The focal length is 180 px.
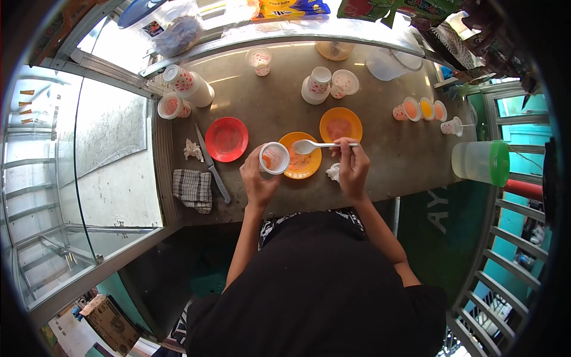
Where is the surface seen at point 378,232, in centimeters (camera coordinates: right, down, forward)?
(20.1, 9.7, 31.7)

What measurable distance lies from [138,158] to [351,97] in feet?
2.129

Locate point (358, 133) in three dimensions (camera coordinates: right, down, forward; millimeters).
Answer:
(226, -142, 468)

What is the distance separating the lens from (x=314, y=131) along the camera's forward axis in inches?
18.97

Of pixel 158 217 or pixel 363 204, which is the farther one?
pixel 158 217

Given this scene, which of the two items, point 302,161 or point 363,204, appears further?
point 302,161

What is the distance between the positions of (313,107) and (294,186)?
0.231 m

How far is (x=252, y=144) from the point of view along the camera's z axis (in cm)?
48.3

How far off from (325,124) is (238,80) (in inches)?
11.19

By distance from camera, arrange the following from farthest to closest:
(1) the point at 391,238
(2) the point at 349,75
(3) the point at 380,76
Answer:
(3) the point at 380,76, (2) the point at 349,75, (1) the point at 391,238

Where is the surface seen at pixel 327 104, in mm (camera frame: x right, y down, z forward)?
(140, -228, 475)

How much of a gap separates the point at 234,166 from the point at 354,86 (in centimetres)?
39.4

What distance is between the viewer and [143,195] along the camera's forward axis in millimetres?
406

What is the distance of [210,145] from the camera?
0.476 meters

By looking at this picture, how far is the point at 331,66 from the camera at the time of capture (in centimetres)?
46.4

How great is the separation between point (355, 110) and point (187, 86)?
46.7 cm

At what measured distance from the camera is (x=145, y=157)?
39.7cm

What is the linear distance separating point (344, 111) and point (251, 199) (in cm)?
34.7

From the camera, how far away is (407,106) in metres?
0.416

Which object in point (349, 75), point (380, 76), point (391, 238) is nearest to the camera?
point (391, 238)

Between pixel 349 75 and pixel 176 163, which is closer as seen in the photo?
pixel 349 75

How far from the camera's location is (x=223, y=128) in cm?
48.4

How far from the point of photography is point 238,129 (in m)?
0.478
